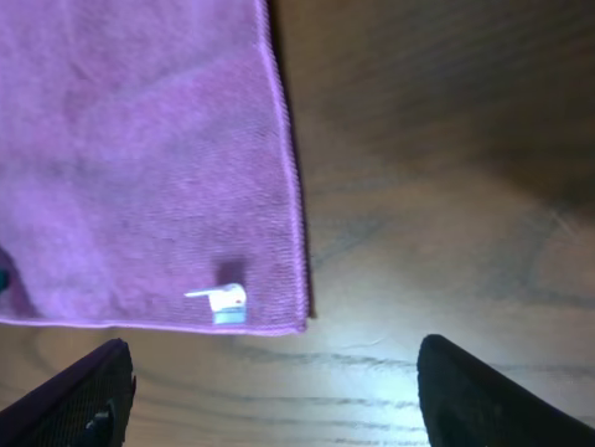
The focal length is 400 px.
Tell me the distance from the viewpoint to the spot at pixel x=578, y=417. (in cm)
Roughly 15.2 centimetres from the viewpoint.
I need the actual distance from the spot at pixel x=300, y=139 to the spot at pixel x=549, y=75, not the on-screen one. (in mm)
Looks like 96 millimetres.
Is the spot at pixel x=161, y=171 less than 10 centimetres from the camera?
no
